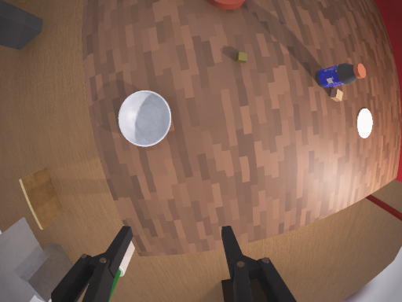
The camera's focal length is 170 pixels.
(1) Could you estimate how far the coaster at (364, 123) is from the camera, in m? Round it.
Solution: The camera is 0.38m from the coaster at (364, 123).
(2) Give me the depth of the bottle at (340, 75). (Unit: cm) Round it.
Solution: Roughly 26cm from the viewpoint.
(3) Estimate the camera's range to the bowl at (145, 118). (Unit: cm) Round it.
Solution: I'd estimate 37cm.
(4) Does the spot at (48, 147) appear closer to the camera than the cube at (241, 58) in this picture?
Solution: nope
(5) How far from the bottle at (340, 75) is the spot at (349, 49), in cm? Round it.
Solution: Roughly 23cm in a straight line.
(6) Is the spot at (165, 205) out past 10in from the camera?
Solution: yep
